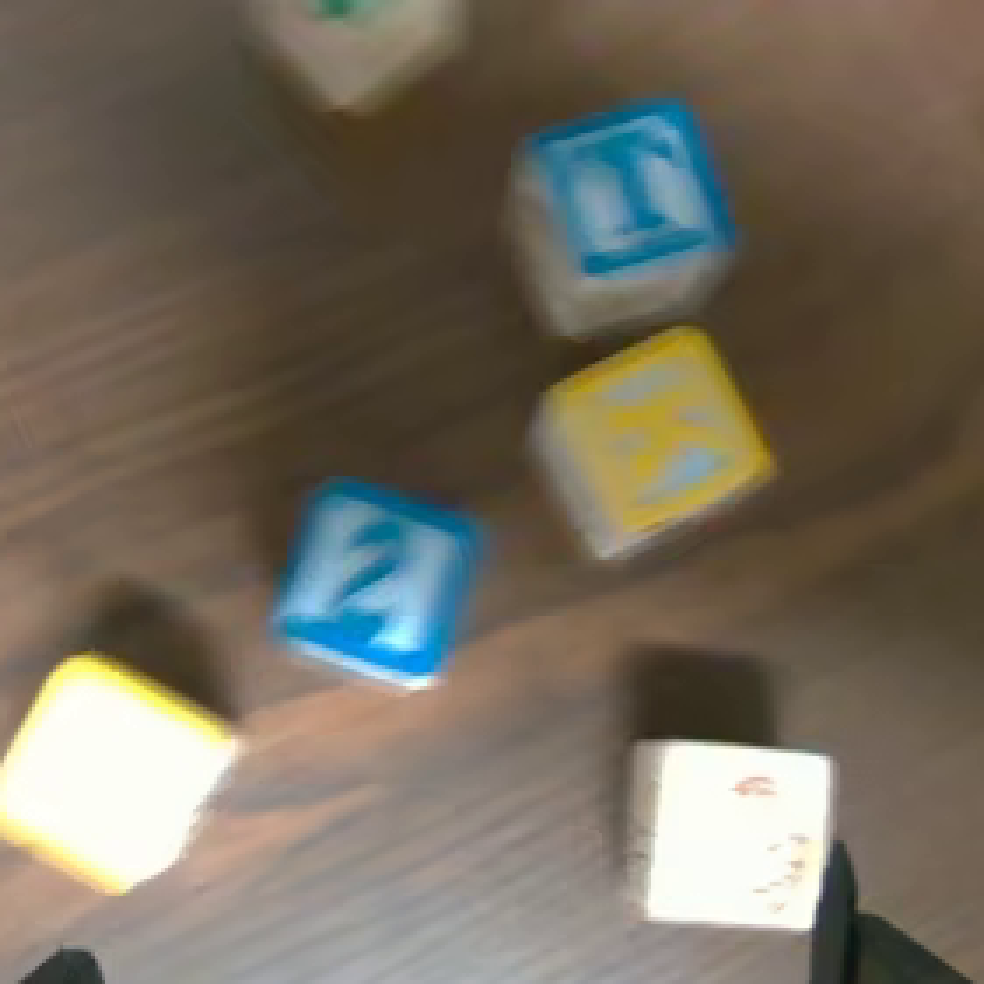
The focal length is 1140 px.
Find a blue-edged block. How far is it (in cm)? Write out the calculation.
Pixel: (379, 576)
Opposite edges: (350, 671), (405, 498)
Span in the image = √((405 - 350)² + (671 - 498)²) = 182 px
Physical span ≈ 3.2 cm
Distance from the camera = focal length · physical span / span in the image = 1140 · 3.2 / 182 = 20.0 cm
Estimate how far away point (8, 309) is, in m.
0.233
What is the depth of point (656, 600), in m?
0.231
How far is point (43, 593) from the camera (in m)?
0.226
